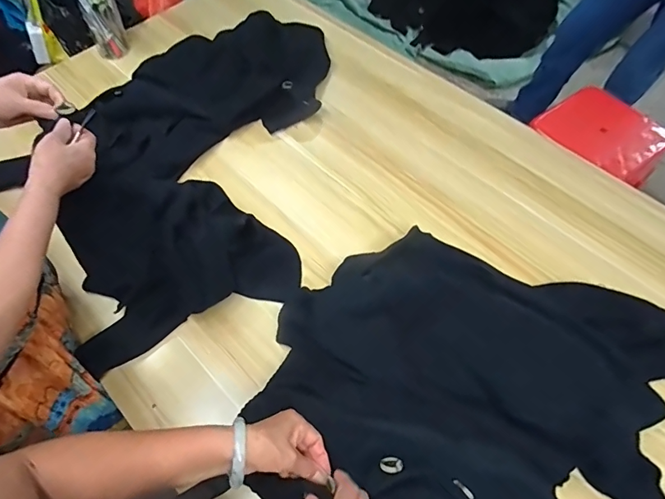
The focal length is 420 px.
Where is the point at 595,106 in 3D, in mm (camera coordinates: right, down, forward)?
(760, -414, 1359)

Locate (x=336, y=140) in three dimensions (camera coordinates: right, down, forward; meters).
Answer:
(0.003, -0.237, 0.953)

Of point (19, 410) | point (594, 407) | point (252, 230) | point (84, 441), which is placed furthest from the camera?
point (252, 230)

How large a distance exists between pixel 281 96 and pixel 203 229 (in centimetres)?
42.3

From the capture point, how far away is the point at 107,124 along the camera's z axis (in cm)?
88.1

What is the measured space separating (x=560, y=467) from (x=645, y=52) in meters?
1.554

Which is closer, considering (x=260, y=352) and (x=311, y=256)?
(x=260, y=352)

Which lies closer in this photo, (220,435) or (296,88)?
(220,435)

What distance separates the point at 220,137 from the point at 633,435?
0.886 m

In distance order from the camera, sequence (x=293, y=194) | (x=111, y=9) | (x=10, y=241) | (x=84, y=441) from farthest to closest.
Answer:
(x=111, y=9), (x=293, y=194), (x=10, y=241), (x=84, y=441)

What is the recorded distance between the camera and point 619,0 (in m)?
1.520

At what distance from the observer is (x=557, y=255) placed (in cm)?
80.1

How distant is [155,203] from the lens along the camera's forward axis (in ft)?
2.335

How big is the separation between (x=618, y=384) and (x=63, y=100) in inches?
33.59

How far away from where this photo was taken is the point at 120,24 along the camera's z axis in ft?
3.413

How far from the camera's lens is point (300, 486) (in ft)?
1.575

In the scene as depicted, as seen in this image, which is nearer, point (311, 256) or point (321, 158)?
point (311, 256)

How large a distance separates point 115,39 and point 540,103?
5.351ft

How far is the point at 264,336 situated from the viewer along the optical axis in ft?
2.290

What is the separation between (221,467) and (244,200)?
0.553 m

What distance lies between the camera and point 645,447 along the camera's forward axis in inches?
24.45

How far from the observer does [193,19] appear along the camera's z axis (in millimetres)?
1160

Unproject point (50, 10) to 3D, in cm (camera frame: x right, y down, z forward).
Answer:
(-71.1, -59.7, 103.4)
